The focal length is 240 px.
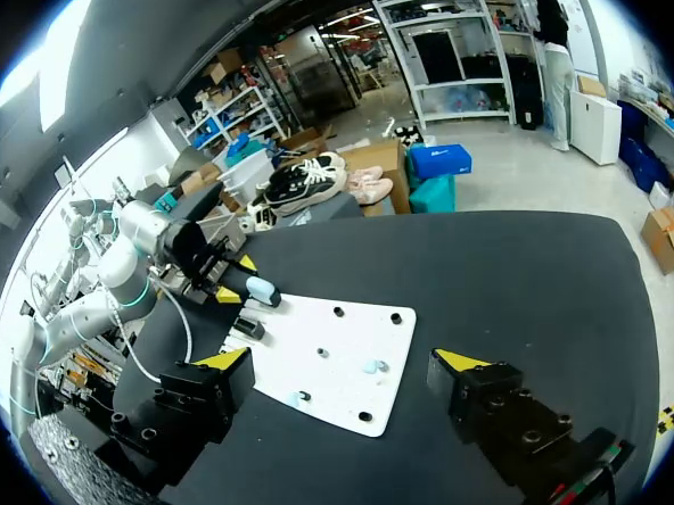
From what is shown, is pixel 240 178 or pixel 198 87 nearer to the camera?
pixel 240 178

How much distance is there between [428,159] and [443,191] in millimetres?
191

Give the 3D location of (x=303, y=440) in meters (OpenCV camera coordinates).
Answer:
(-0.041, 0.219, 0.215)

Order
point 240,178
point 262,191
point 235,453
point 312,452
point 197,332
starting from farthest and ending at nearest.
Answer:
point 240,178
point 262,191
point 197,332
point 235,453
point 312,452

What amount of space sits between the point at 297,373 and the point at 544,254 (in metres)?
0.378

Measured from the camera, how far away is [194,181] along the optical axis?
207.9 centimetres

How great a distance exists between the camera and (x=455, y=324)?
0.809ft

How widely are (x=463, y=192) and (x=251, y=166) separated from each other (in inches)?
64.15

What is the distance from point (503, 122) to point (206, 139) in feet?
15.906

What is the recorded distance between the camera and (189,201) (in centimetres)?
153.2

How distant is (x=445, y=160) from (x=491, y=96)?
197.4cm

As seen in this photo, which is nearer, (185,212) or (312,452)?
(312,452)

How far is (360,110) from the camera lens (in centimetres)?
416.2

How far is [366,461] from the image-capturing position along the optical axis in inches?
6.96

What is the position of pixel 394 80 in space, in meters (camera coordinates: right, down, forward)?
(1.232, -3.829, 4.194)

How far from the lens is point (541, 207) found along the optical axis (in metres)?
1.130

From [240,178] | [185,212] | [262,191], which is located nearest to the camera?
[262,191]

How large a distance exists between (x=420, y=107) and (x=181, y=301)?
3105 mm

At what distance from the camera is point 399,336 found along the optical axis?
0.262m

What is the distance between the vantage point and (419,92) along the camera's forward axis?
2395 mm

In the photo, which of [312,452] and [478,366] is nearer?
[478,366]

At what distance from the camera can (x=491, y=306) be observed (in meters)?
0.240

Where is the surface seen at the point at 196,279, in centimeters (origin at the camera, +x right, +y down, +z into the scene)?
(-23.8, 4.3, 35.6)
